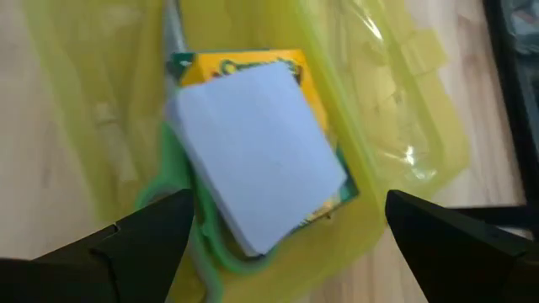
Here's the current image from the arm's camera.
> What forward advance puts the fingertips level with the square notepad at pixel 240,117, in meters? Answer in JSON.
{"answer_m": 0.030}
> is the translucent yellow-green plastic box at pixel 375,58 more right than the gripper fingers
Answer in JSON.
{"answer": true}
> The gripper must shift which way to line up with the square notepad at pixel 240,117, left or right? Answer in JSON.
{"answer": "left"}
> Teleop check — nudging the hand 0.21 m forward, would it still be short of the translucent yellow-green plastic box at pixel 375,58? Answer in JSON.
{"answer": false}
